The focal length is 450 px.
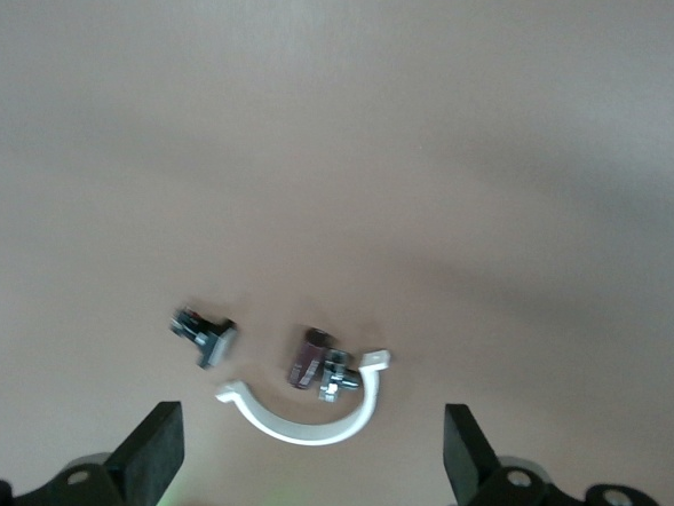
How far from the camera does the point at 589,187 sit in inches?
14.62

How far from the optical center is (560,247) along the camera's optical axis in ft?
1.29

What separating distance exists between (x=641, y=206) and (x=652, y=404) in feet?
0.69

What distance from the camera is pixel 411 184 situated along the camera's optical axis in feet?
1.30

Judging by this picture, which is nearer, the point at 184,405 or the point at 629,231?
the point at 629,231

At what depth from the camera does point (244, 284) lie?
462 millimetres

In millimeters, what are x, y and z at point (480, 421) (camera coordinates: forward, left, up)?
(477, -156, -184)

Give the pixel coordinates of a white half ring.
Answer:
(310, 434)

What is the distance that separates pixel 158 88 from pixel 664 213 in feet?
1.49

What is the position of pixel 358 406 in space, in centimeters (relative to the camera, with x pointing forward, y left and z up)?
(49.5, -2.4, -17.3)

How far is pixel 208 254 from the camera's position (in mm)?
455

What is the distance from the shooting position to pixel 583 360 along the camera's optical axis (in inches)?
16.95

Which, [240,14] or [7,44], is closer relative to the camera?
[240,14]

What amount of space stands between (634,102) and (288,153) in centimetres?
28.4

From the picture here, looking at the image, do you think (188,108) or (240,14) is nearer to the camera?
(240,14)

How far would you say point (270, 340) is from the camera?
482mm

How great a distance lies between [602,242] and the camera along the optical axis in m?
0.39

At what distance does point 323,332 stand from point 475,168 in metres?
0.22
